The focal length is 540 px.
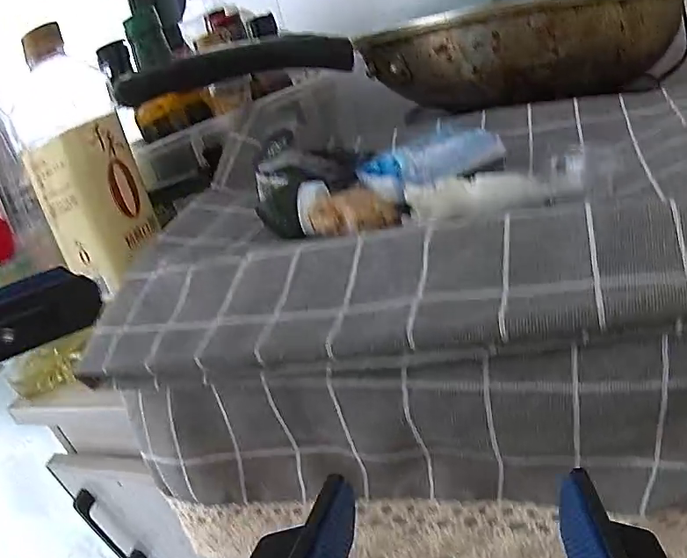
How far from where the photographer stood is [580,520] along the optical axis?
91mm

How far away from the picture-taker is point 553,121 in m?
0.333

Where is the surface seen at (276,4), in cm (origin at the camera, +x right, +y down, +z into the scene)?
(-10.9, -37.9, 68.1)

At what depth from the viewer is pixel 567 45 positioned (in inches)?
12.87

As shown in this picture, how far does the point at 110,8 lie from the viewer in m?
0.688

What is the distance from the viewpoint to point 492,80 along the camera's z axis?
0.365m

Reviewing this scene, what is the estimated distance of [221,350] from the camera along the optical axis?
0.226 meters

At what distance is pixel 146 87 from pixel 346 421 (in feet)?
0.904

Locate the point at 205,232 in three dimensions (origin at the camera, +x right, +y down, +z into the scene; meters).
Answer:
(-0.089, -0.031, 0.339)

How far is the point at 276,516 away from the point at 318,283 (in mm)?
115

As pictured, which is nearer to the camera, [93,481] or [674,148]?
[674,148]

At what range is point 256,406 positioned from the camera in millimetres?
241

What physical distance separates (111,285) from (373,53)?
26.9cm

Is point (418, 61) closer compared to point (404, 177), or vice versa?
point (404, 177)

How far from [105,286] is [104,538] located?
23.8cm

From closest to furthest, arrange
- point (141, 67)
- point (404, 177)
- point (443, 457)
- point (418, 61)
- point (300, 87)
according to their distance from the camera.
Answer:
point (443, 457)
point (404, 177)
point (418, 61)
point (141, 67)
point (300, 87)

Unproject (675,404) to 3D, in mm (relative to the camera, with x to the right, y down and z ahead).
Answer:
(116, 43, 161)

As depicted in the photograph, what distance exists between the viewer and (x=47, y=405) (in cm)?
38.5

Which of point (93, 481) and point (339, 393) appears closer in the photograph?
point (339, 393)

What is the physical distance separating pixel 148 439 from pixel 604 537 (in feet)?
0.857

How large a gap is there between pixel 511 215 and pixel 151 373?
0.577 feet

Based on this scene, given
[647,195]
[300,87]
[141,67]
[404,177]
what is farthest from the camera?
[300,87]

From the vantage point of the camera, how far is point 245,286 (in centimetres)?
25.5
